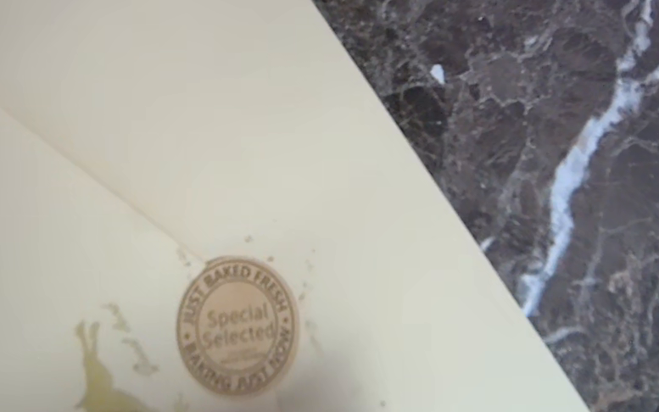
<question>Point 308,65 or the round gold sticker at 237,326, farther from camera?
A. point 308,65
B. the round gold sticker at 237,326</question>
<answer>A.</answer>
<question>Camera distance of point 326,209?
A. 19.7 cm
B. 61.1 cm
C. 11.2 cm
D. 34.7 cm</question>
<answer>C.</answer>
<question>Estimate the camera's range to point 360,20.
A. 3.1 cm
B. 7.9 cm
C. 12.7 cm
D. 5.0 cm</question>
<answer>C.</answer>
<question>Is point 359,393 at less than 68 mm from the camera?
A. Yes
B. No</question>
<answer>B.</answer>
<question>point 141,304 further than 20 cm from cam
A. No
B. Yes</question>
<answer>A.</answer>
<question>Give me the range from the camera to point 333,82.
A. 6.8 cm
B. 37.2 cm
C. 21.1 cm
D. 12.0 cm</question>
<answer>D.</answer>
